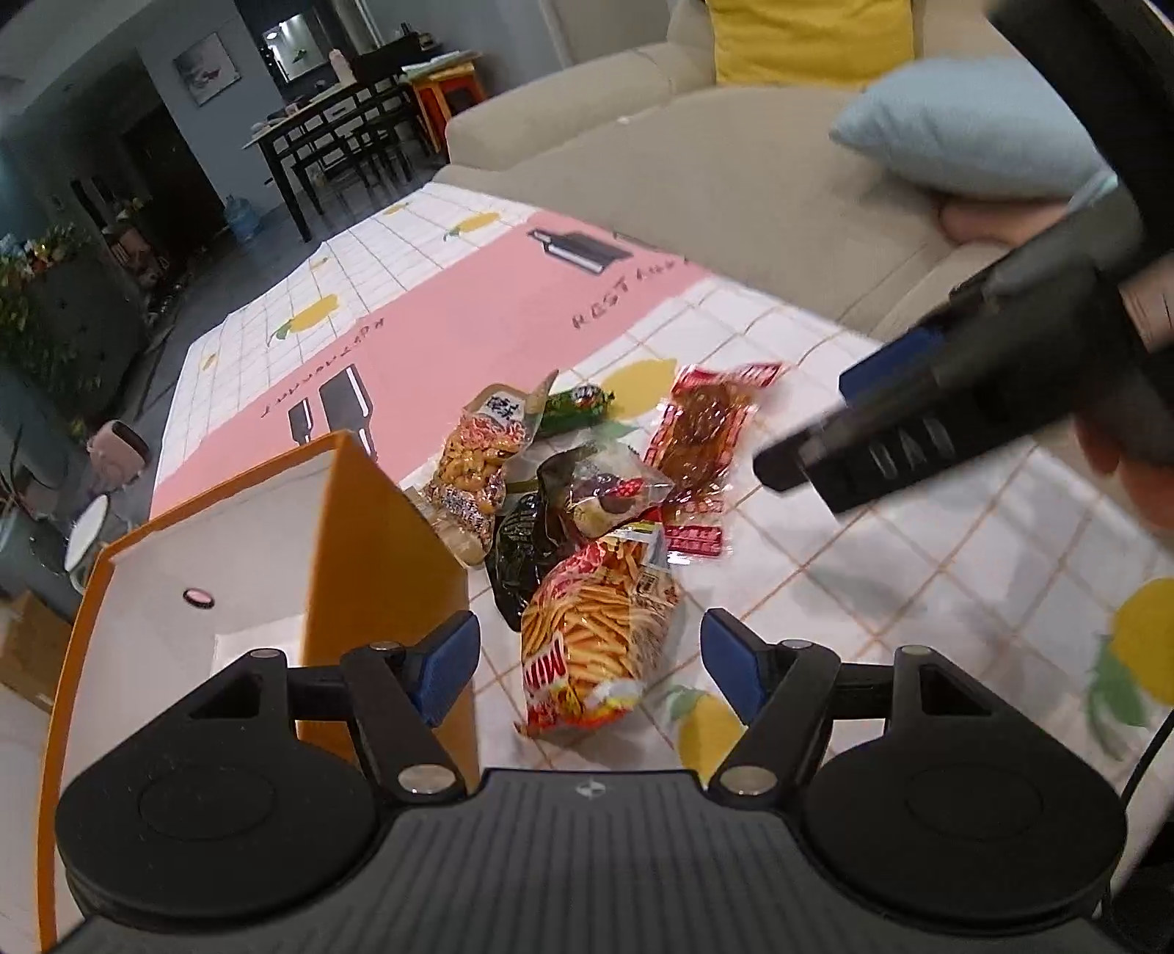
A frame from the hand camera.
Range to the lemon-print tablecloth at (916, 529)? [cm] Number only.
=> 23.1
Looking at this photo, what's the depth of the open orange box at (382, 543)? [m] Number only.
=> 0.212
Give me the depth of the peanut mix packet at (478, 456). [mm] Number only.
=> 306
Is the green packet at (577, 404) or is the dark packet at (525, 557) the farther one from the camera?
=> green packet
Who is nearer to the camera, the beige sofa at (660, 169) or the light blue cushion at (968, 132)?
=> light blue cushion
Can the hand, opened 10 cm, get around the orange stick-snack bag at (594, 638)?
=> Yes
